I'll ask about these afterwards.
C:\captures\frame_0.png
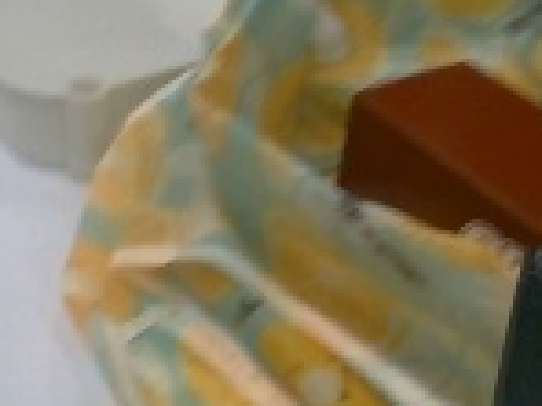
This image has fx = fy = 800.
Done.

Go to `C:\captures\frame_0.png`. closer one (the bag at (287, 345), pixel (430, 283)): pixel (430, 283)
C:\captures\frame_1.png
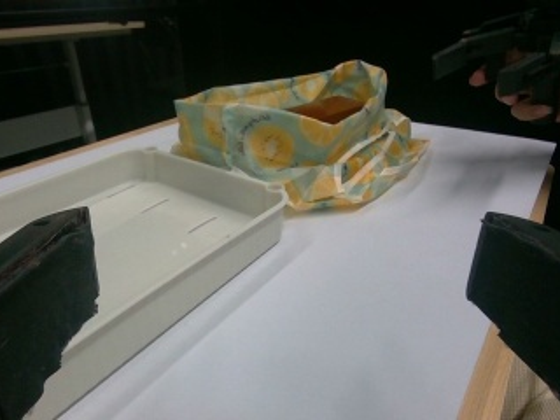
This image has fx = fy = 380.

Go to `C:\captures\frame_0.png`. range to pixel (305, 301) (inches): 9
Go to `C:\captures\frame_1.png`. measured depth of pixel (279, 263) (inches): 12
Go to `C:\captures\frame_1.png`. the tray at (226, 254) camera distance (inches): 10
